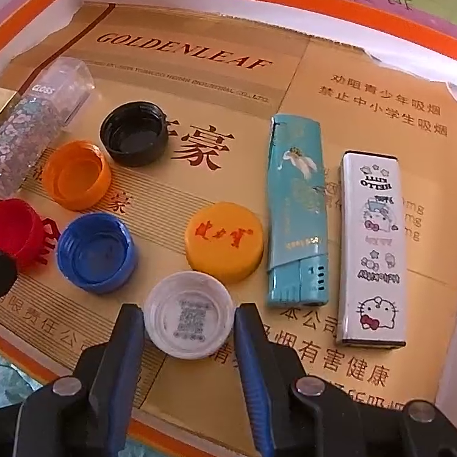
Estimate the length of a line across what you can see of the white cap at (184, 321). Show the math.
Real size ≈ 3.1 cm
Edge pixels: (168, 355), (208, 275)
Size in pixels = √((208 − 168)² + (355 − 275)²) = 89 px
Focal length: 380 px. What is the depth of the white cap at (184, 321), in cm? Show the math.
Distance from the camera = focal length × real size / size in pixels = 380 × 3.1 / 89 = 13.2 cm
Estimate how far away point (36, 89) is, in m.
0.17
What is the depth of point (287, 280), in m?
0.12
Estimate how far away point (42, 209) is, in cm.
16.5
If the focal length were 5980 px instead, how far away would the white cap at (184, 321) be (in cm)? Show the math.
Distance from the camera = focal length × real size / size in pixels = 5980 × 3.1 / 89 = 208.3 cm
